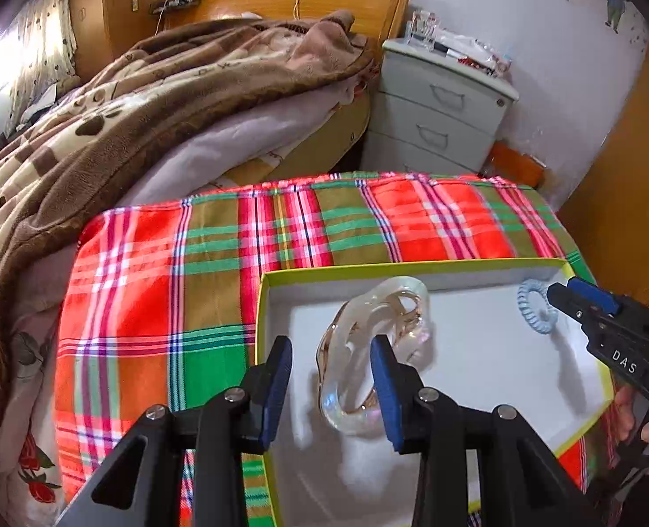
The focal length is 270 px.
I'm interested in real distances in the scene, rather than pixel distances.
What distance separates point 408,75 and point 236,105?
0.527 m

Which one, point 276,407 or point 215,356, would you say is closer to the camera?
point 276,407

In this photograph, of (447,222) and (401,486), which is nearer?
(401,486)

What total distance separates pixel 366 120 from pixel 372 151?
11.8cm

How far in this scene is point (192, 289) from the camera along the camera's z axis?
0.171 metres

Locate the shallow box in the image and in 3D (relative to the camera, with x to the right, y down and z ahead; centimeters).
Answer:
(488,357), at (11.8, 6.7, 16.1)

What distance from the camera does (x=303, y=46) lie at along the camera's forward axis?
0.551 meters

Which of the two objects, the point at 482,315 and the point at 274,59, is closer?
the point at 482,315

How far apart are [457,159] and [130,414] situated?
3.014ft

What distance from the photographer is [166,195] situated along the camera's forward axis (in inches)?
12.29

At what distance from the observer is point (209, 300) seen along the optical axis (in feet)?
0.553

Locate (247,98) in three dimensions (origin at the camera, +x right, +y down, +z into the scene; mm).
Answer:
(-125, -268, 367)

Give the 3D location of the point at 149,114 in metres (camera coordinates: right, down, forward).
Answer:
(-0.260, -0.224, 0.293)

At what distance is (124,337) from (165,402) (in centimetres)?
5.4

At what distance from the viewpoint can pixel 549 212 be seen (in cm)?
28.4

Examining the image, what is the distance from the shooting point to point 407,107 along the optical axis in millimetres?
680

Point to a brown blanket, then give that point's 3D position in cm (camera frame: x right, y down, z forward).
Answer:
(127, 116), at (-28.8, -21.7, 27.3)

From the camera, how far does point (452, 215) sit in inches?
9.06

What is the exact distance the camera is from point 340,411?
0.110 metres
